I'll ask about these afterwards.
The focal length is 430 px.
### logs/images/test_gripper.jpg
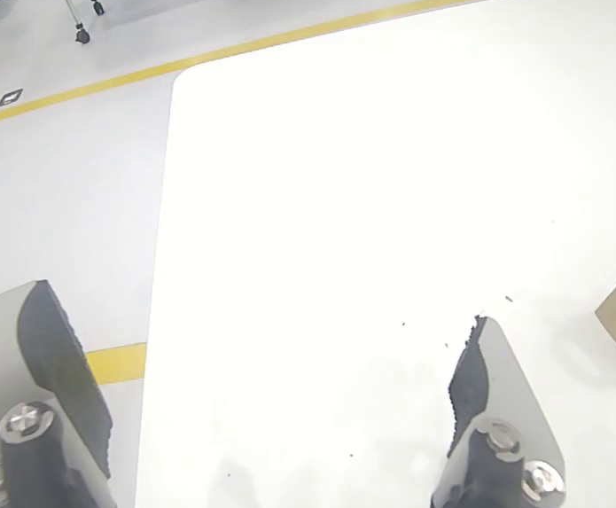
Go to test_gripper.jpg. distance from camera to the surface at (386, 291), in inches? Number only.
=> 10.3
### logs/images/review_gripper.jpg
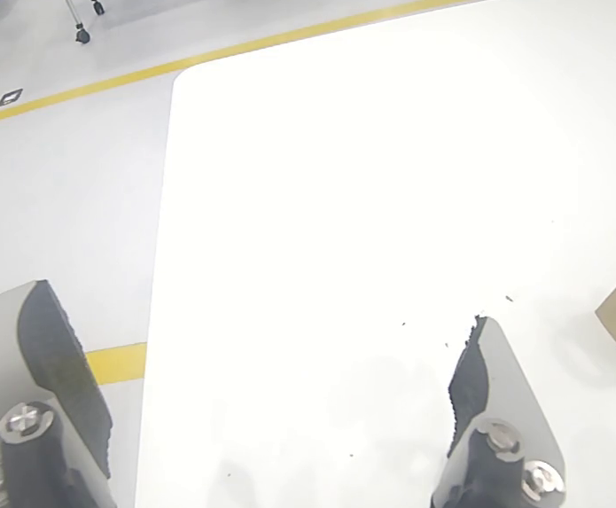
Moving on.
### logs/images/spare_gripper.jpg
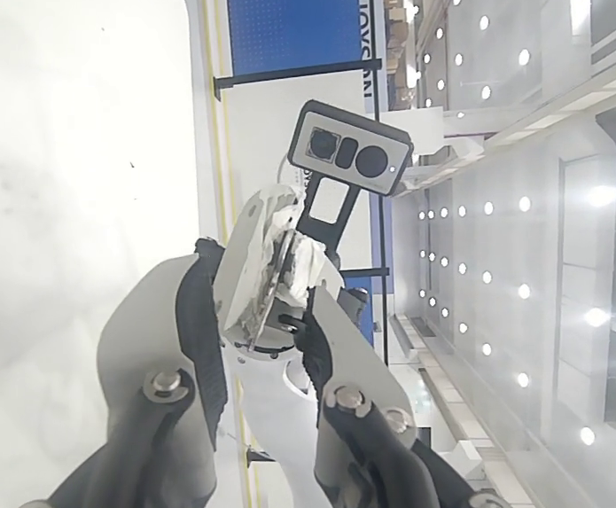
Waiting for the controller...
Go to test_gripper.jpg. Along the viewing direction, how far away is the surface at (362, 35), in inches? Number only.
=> 17.7
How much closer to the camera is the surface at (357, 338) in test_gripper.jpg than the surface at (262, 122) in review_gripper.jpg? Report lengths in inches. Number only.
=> 5.4
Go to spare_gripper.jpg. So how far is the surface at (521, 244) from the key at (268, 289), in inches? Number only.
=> 251.6
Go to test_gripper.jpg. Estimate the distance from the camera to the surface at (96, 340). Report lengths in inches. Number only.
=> 41.4
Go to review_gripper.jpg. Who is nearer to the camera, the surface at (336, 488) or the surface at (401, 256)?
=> surface at (336, 488)
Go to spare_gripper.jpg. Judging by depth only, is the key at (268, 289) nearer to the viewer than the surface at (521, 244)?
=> yes
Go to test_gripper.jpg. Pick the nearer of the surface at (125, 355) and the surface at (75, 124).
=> surface at (125, 355)
